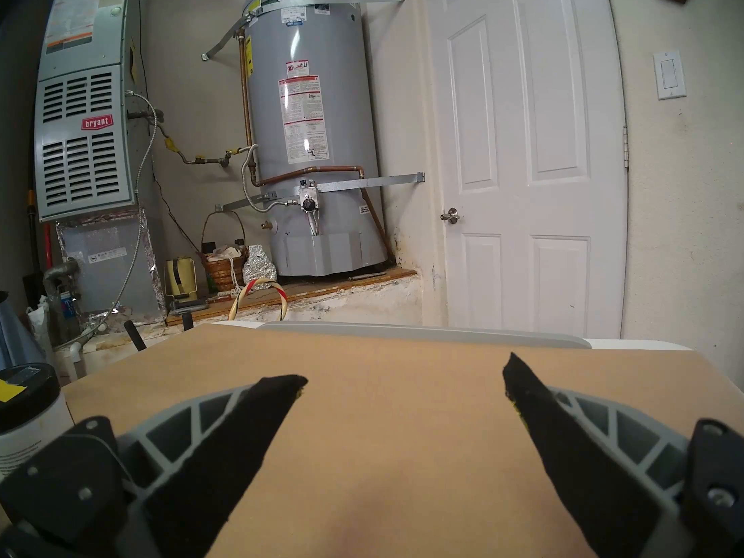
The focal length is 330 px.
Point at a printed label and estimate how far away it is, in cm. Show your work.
Position in the image: (302, 113)
Edge pixels: (283, 121), (324, 116)
Apparent span = sqrt((324 - 283)**2 + (121 - 116)**2) = 41 px
Physical span ~ 18.7 cm
Depth = focal length * physical span / apparent span = 330 * 18.7 / 41 = 150.5 cm
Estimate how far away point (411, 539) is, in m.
0.14
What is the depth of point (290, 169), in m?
1.44
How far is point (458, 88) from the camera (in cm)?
123.3
